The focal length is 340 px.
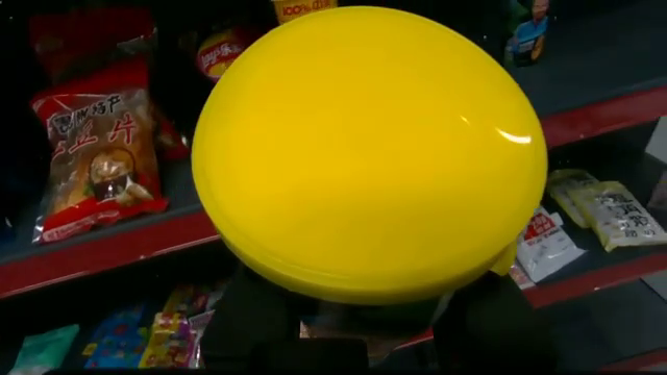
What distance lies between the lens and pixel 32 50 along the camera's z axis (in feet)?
1.87

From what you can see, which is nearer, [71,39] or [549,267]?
[71,39]

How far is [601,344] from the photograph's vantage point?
0.98 metres

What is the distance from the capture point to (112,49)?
0.56 m

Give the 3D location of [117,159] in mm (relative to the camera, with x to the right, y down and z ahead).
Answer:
(-297, -46, 457)

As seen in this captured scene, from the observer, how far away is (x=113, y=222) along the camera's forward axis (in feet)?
1.50

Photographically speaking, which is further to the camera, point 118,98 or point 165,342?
point 165,342

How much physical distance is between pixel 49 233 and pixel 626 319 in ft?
4.65

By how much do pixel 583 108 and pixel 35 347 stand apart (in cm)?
123.1

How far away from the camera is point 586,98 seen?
0.44 meters

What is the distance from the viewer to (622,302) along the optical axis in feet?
3.45

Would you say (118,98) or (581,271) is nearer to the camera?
(118,98)

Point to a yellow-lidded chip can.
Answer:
(371, 151)

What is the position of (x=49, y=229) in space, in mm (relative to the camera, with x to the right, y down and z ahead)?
(-394, 49, 462)

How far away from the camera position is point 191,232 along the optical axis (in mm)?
432

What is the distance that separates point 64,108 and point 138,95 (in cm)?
11.0

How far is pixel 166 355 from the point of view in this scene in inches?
28.83

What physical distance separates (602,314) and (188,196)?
122.1 cm
